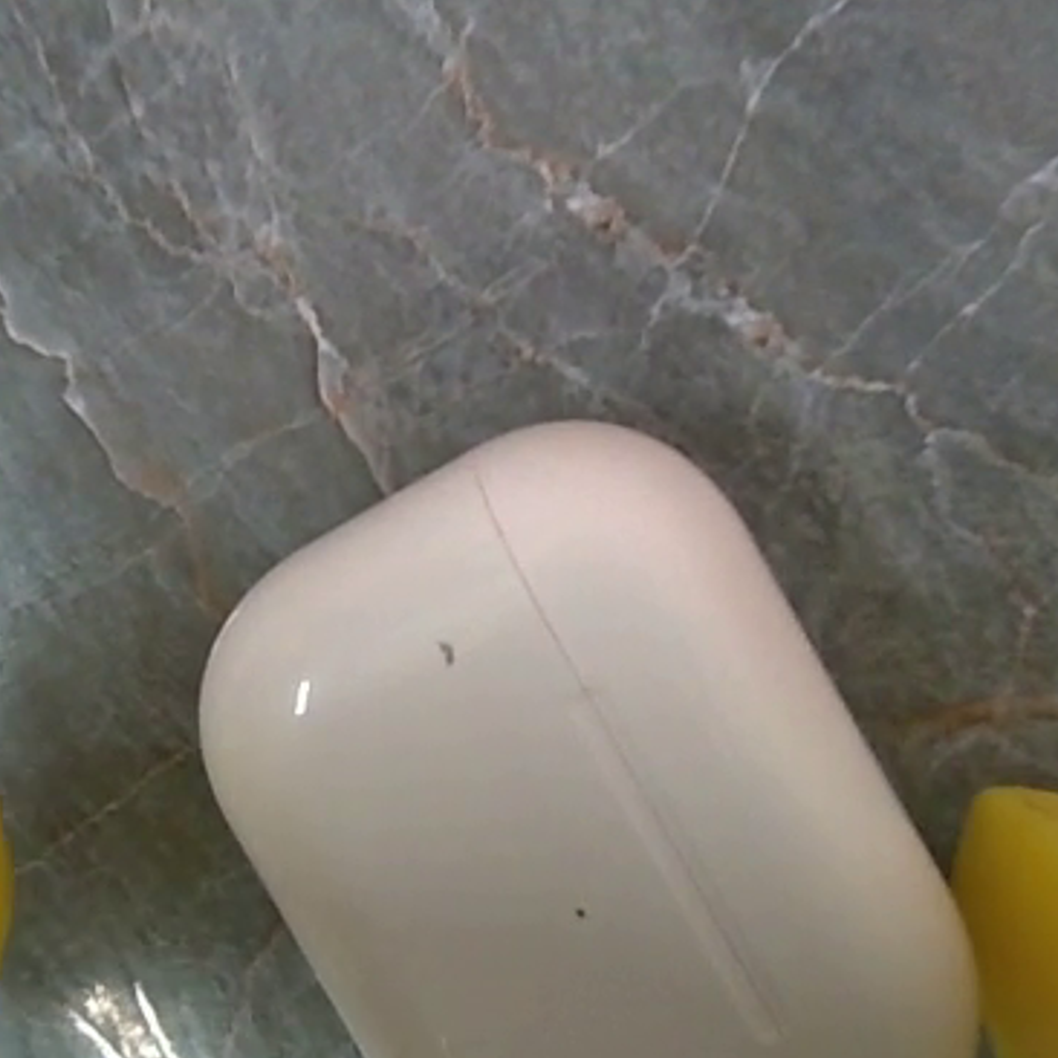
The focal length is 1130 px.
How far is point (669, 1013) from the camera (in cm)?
7.7
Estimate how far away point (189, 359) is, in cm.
9.7
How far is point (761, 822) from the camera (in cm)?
7.6
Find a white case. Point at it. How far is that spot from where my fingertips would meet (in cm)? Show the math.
Where the fingertips would meet: pixel (481, 840), depth ~ 9.3 cm
White case: pixel (565, 813), depth ~ 7.6 cm
Ahead = object depth - fingertip depth = 7.6 - 9.3 = -1.7 cm
Right of the fingertips ~ 0.6 cm
Down from the fingertips ~ -0.8 cm
Distance = sqrt(ahead**2 + right**2 + down**2) = sqrt((-1.7)**2 + 0.6**2 + (-0.8)**2) = 2.0 cm
